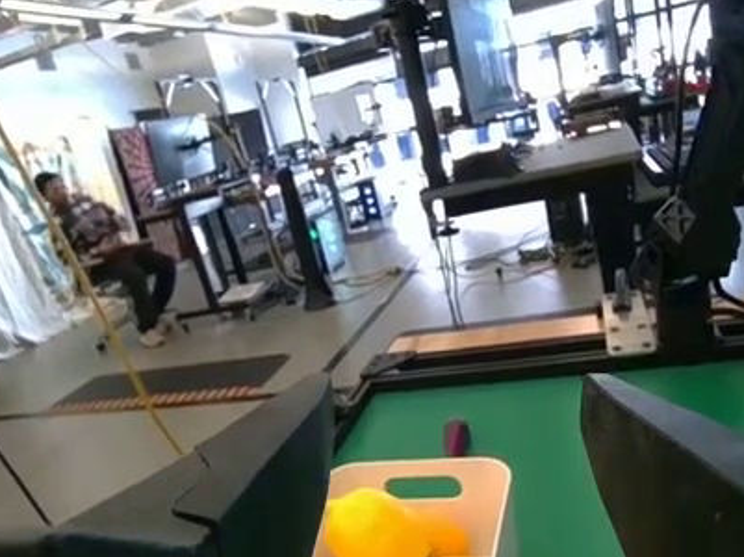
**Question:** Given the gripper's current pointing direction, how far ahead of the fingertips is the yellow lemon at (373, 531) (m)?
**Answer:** In the gripper's forward direction, the gap from the tips to the yellow lemon at (373, 531) measures 0.187 m.

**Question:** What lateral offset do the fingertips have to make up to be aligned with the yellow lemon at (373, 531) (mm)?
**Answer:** Measured left/right from the fingertips, the yellow lemon at (373, 531) sits 31 mm to the left.

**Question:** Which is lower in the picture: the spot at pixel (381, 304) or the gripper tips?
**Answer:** The gripper tips are lower in the picture.

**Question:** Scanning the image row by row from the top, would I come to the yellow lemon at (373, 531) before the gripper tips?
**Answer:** No.

